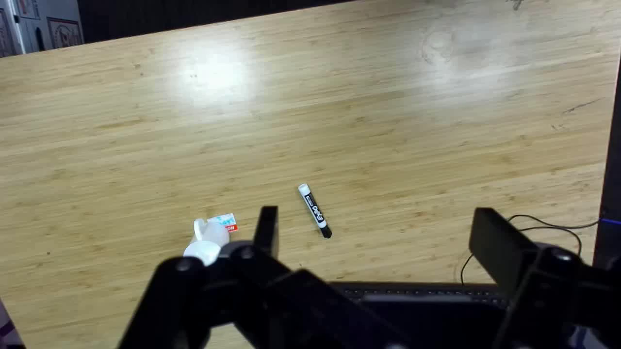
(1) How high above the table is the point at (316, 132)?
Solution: About 0 mm.
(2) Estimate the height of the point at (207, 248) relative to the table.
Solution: About 73 mm.
